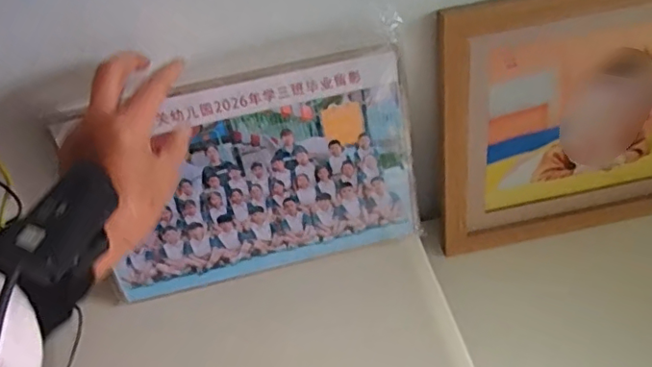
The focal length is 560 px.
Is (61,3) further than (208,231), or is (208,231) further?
(208,231)

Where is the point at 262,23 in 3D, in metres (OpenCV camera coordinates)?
(-0.052, -0.130, 0.452)

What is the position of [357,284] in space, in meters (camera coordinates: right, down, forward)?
(0.030, 0.098, 0.538)

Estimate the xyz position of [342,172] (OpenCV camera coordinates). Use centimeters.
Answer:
(1.6, -1.0, 52.5)

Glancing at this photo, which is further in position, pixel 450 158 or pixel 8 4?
pixel 450 158

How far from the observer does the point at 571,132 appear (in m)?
0.570

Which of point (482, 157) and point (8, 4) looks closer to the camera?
point (8, 4)

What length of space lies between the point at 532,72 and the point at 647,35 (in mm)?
111

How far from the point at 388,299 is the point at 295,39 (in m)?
0.251

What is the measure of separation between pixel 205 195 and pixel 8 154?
6.43 inches

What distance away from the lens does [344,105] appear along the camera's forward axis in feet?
1.623

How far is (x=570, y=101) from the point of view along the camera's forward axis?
55.1cm

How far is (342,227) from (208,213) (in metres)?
0.132

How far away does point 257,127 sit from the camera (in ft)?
1.607

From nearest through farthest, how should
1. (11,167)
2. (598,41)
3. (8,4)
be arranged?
1. (8,4)
2. (11,167)
3. (598,41)

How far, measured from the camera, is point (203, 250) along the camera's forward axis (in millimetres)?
539

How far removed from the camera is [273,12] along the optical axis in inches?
17.70

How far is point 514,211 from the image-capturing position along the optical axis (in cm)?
61.4

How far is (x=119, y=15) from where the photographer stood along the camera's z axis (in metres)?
0.419

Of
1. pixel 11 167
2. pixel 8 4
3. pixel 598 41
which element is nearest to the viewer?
pixel 8 4

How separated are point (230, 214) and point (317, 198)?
0.084 meters

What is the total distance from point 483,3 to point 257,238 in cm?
29.7

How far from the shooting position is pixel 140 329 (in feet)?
1.762
